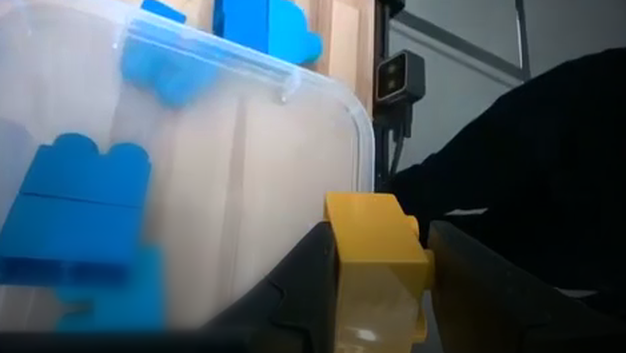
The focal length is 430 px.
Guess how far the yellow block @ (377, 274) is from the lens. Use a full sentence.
The yellow block @ (377, 274) sits 9.1 cm from the camera.
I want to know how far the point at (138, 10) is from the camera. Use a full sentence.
The estimated depth of the point at (138, 10) from the camera is 19.6 cm.
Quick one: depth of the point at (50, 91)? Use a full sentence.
From the lens, the point at (50, 91) is about 31.1 cm away.
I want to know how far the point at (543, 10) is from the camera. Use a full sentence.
From where the picture was taken, the point at (543, 10) is about 223.8 cm away.
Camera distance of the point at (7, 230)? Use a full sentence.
The point at (7, 230) has a depth from the camera of 23.0 cm.
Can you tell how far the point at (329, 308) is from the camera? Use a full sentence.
The distance between the lens and the point at (329, 308) is 7.9 cm.
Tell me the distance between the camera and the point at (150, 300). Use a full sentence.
The picture puts the point at (150, 300) at a depth of 27.6 cm.
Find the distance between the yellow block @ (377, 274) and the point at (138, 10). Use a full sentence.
Between the yellow block @ (377, 274) and the point at (138, 10), the distance is 16.8 cm.
